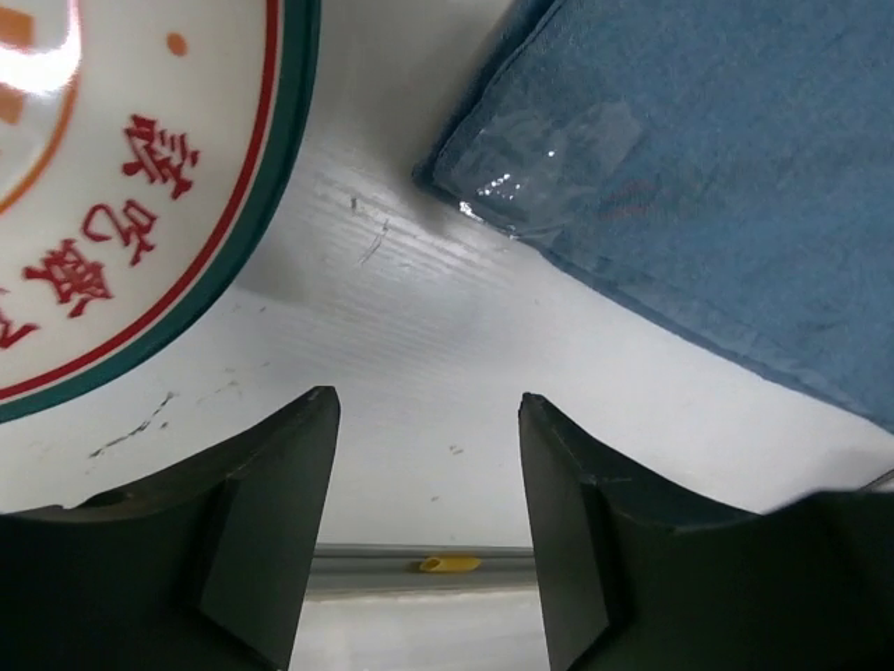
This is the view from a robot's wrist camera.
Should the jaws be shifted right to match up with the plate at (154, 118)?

No.

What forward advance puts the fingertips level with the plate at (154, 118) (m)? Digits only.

0.017

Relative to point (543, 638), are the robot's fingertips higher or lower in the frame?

Higher.

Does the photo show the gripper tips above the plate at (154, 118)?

No.

